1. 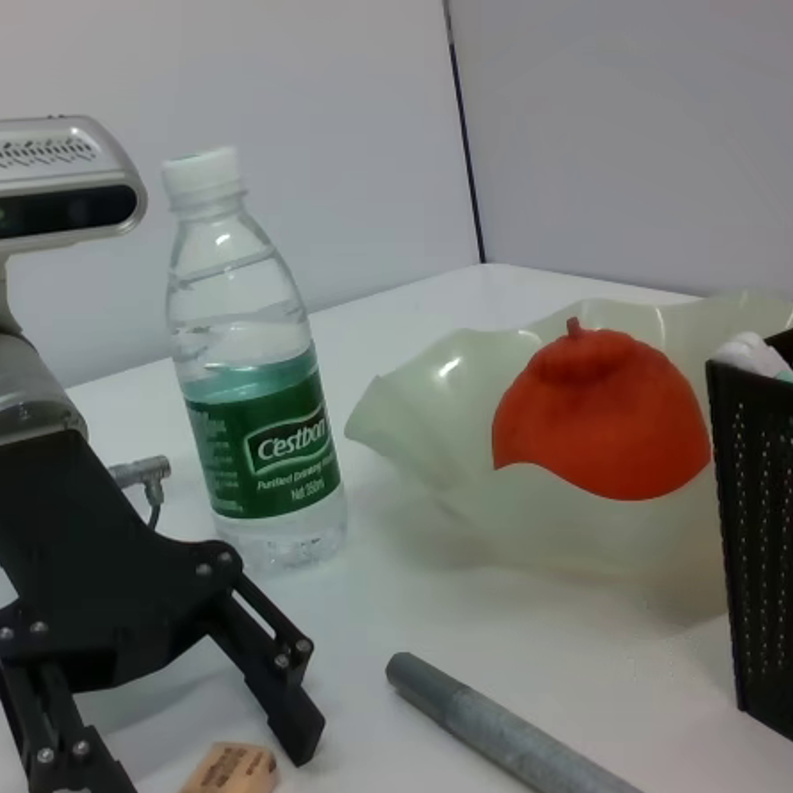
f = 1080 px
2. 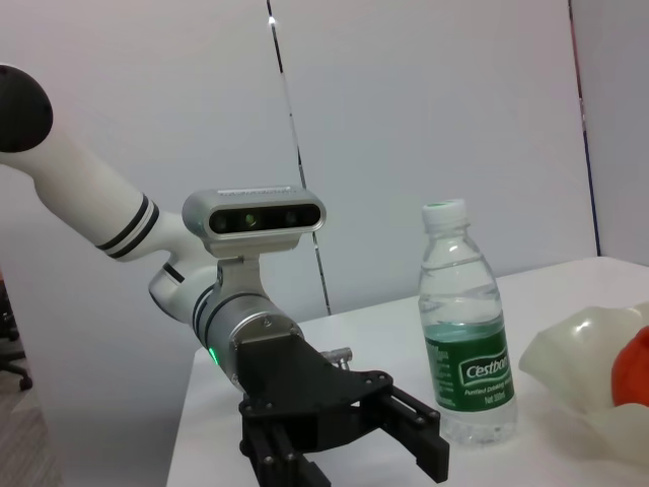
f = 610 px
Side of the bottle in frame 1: left.
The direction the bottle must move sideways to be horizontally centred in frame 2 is left.
